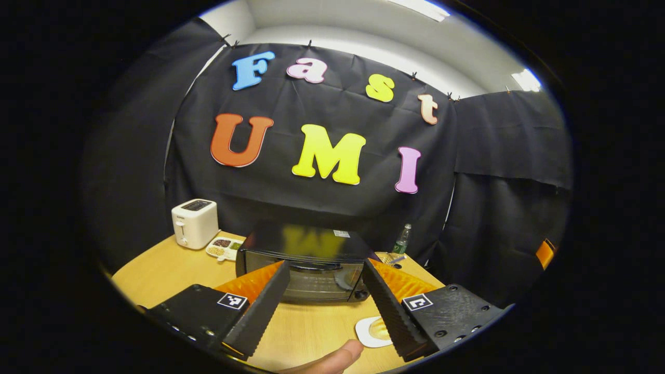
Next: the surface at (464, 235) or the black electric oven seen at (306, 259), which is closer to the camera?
The black electric oven seen at (306, 259), by the look of it.
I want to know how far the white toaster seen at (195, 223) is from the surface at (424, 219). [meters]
Roughly 1.201 meters.
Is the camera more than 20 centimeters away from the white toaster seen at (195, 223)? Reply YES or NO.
YES.
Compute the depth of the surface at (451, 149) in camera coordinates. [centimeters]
It's about 90.6 centimeters away.
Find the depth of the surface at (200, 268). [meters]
It's 0.361 meters away.
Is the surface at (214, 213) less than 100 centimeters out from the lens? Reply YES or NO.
YES.
